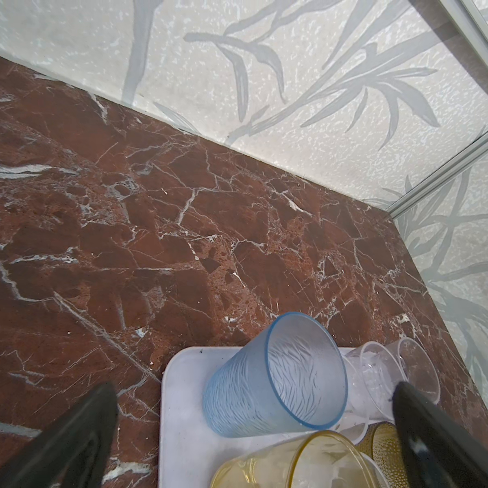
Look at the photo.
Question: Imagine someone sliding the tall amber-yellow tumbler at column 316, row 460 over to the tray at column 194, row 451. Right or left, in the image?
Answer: left

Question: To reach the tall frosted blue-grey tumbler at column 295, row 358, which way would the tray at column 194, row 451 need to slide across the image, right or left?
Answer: right

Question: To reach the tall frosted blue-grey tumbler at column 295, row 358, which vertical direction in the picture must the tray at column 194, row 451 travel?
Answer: up

